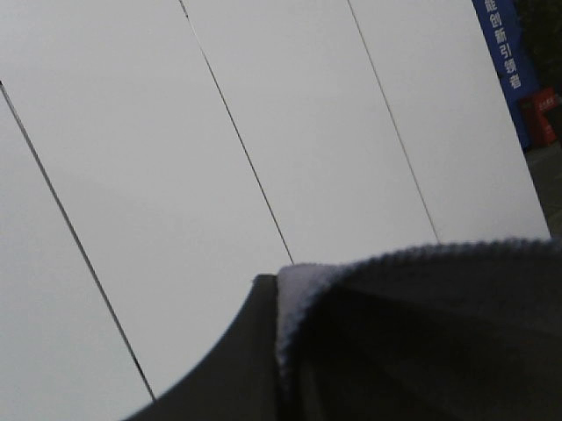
Range to point (261, 52)? 970 millimeters
Where along the depth axis is point (182, 409), counting from the camera? 61 millimeters
Determine whether point (293, 240) or point (479, 110) is closer to the camera. point (293, 240)
Say whether point (196, 124) sits closer to the lens than point (349, 45) does. Yes or no? yes
Checking: how far is point (45, 185) from my camera right now? 814 millimeters
Measure how far point (182, 409) and point (479, 110) are from each other. 1311 millimeters
Any idea how far point (349, 45) is from point (293, 240)? 495 millimeters
